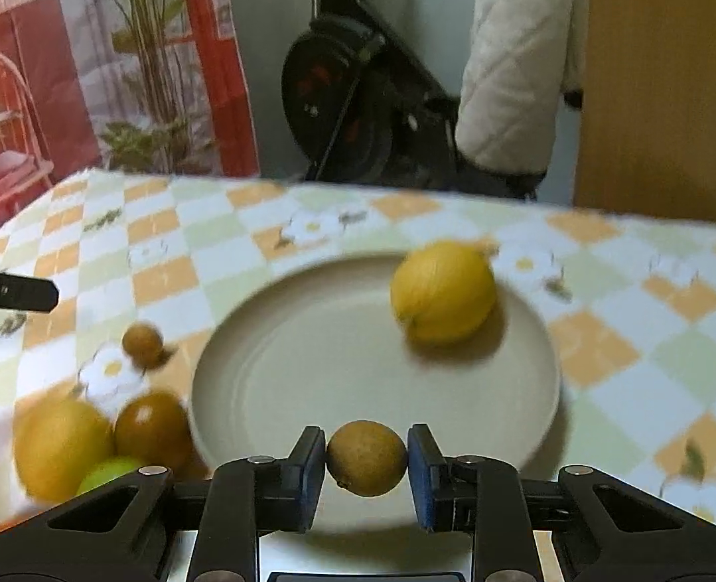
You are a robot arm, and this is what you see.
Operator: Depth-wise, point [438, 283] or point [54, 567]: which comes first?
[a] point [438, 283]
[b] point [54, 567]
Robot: b
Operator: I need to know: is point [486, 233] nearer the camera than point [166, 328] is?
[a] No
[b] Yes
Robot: a
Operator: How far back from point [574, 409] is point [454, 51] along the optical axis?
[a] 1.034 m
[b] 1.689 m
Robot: a
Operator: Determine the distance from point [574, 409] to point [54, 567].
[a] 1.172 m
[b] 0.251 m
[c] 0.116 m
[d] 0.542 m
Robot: b
